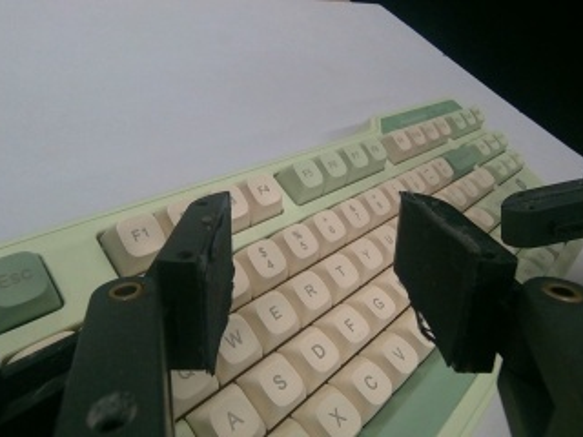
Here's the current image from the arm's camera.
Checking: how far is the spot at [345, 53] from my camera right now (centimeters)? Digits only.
40.1
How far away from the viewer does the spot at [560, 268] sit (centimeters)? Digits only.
24.5
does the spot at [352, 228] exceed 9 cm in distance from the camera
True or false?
true
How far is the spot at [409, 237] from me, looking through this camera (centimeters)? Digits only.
10.2
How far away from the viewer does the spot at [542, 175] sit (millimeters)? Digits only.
399
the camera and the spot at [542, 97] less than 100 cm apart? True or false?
true
